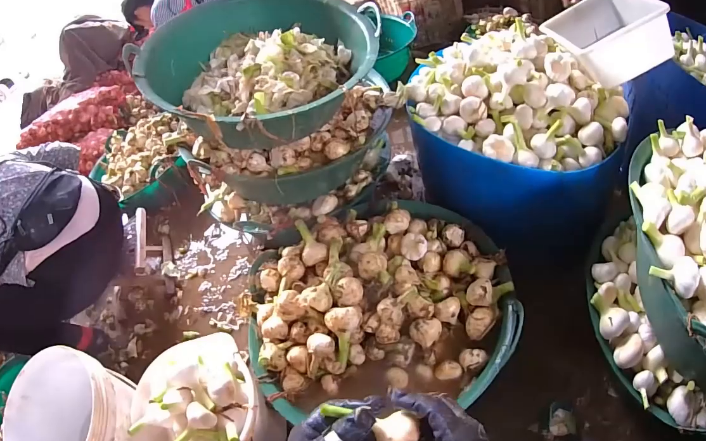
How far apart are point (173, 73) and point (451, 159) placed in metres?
0.715

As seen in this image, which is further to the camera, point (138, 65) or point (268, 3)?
point (268, 3)

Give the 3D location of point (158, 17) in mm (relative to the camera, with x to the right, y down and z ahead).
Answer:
(-812, -941, 1421)

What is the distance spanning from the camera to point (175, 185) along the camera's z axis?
1357 millimetres

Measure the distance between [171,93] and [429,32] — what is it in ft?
4.917

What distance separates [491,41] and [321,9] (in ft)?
1.476

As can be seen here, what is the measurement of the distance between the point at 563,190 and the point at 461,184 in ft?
0.744

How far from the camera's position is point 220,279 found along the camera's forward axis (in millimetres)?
1134

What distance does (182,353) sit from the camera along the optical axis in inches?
27.93

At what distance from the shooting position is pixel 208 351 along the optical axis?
690 mm

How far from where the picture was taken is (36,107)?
192.4 centimetres

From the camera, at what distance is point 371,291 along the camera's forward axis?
2.483 ft

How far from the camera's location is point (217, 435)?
557 mm

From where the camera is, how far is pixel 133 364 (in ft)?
3.100

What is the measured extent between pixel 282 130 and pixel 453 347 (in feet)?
1.741

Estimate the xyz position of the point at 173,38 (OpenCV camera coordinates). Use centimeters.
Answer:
(-43.3, -48.2, 84.7)

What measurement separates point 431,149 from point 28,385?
1046mm

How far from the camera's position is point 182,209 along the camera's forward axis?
1382 mm

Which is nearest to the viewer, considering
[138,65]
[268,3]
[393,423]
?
[393,423]

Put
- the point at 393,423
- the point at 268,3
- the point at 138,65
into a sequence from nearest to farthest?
1. the point at 393,423
2. the point at 138,65
3. the point at 268,3

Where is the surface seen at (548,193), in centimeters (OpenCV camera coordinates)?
(40.5, -6.2, 73.2)
